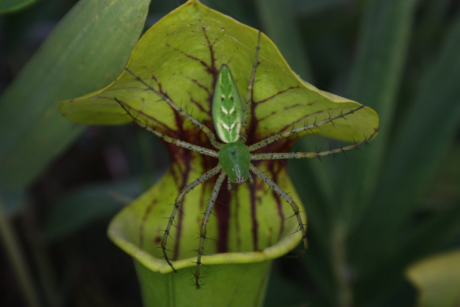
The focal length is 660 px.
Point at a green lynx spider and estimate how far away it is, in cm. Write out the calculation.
Position in the image: (232, 149)
Edges: (166, 260), (260, 33)
Size in the image = √((260 − 166)² + (260 − 33)²) = 246 px
True size ≈ 4.0 cm
Depth = focal length × true size ÷ size in the image = 660 × 4.0 ÷ 246 = 10.7 cm
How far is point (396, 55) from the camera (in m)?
0.129
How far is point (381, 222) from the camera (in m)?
0.144
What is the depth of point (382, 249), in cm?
14.2
